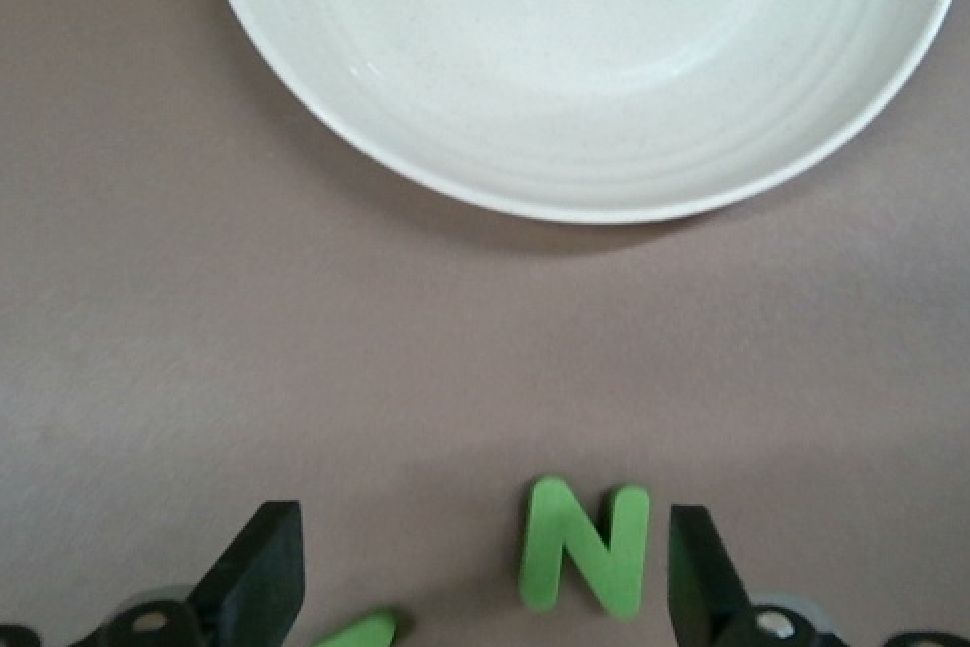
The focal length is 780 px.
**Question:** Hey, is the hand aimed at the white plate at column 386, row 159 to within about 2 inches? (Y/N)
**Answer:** N

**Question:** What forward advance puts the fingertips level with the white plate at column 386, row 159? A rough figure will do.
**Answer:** Roughly 1 inch.

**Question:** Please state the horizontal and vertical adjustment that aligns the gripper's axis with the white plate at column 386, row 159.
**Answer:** Go 0.9 inches to the left and 3.4 inches up.

